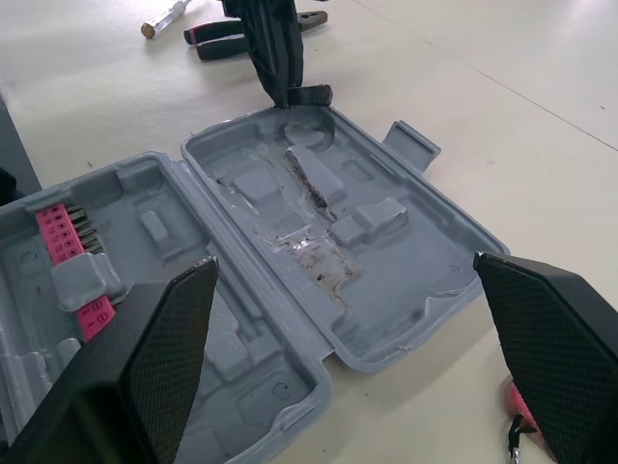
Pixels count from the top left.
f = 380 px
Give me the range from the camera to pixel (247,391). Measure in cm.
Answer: approximately 17.5 cm
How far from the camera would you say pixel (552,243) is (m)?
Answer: approximately 0.250 m
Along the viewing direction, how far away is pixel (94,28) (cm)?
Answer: approximately 40.3 cm
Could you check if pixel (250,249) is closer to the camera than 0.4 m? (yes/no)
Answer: yes
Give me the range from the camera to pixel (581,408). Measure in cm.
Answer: approximately 6.4 cm
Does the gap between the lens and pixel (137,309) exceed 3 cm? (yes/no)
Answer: yes
